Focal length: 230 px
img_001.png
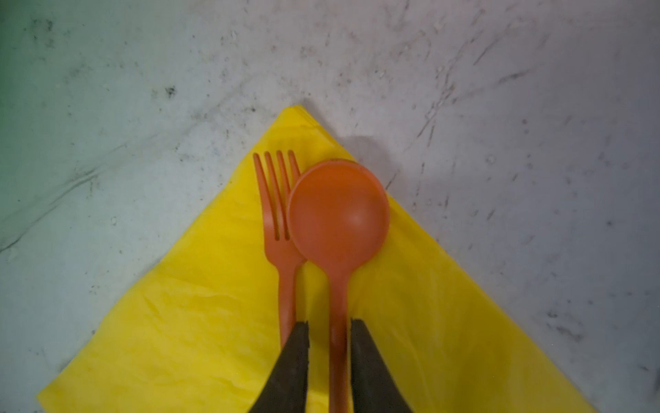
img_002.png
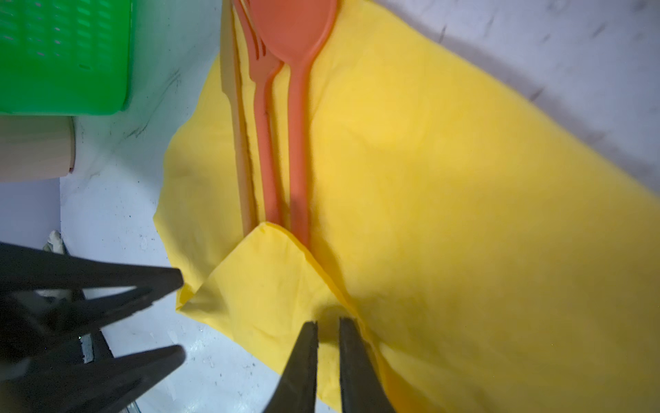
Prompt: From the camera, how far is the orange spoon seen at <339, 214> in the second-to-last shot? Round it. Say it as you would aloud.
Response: nine centimetres

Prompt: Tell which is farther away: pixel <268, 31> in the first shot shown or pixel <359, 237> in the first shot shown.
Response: pixel <268, 31> in the first shot shown

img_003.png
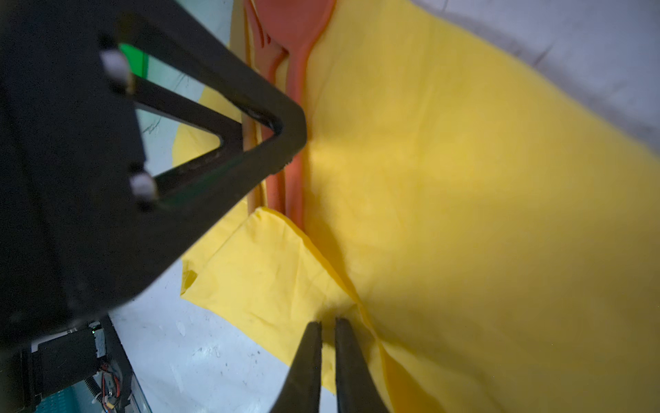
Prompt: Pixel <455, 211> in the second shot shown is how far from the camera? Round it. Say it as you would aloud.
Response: seven centimetres

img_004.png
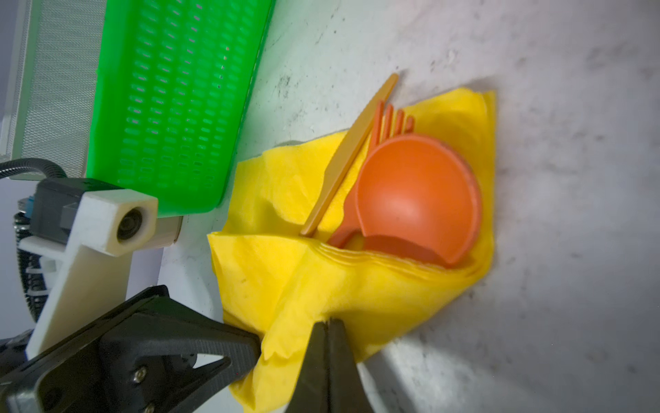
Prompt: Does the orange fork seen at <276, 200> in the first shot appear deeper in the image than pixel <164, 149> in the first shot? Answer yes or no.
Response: no

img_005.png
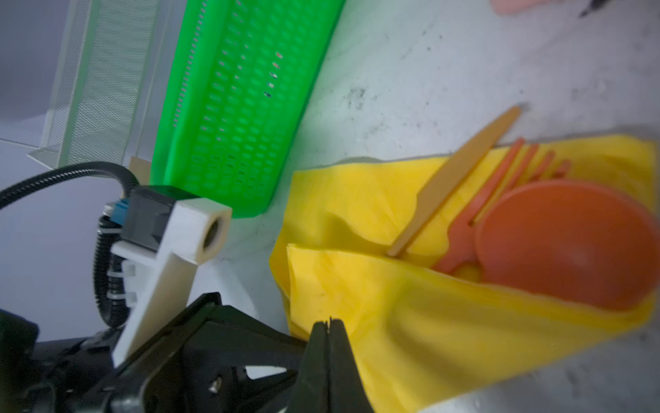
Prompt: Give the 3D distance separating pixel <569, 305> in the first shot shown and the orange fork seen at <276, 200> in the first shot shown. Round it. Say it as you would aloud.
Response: twelve centimetres

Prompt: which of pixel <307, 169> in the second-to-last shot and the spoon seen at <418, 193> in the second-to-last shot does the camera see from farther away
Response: pixel <307, 169> in the second-to-last shot

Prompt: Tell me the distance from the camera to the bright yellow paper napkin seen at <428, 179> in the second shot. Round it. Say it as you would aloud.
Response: seven centimetres

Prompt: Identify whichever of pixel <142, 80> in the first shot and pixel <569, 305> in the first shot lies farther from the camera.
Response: pixel <142, 80> in the first shot

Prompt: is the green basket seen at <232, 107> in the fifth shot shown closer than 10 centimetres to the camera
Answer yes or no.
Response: no

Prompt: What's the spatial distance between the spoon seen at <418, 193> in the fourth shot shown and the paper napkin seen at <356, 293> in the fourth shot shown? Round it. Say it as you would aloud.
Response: four centimetres

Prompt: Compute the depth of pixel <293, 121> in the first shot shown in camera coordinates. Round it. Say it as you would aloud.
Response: ten centimetres

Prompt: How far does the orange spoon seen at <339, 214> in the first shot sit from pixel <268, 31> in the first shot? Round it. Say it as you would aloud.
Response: nine centimetres

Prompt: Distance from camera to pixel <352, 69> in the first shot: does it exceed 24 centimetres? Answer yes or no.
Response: no

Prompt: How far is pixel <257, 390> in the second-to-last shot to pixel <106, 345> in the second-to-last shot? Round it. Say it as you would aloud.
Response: eight centimetres

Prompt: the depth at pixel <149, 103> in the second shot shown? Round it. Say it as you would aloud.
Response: nineteen centimetres

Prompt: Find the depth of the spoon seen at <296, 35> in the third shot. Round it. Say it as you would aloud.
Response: ten centimetres

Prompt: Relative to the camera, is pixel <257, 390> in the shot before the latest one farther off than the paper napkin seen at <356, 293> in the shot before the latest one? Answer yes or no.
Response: yes

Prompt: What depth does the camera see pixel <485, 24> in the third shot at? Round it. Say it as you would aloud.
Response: seven centimetres

